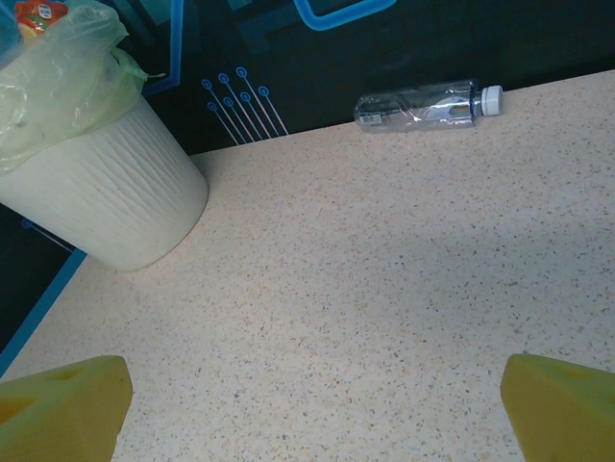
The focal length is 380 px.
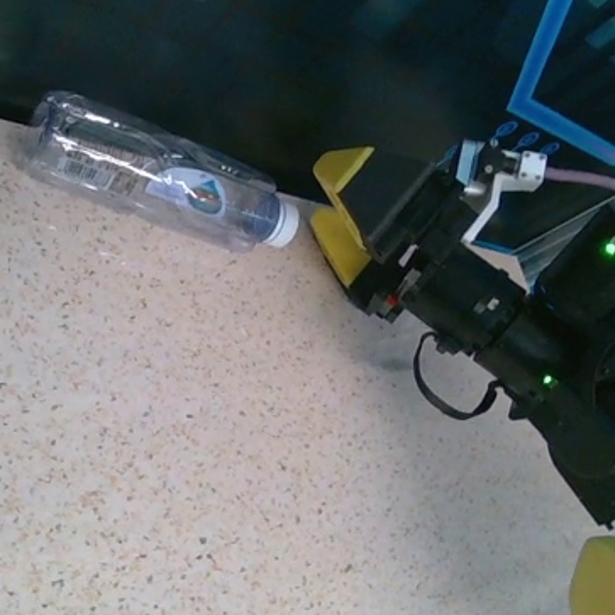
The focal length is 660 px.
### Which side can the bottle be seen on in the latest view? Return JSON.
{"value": "left"}

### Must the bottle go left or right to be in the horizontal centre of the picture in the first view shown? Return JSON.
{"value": "left"}

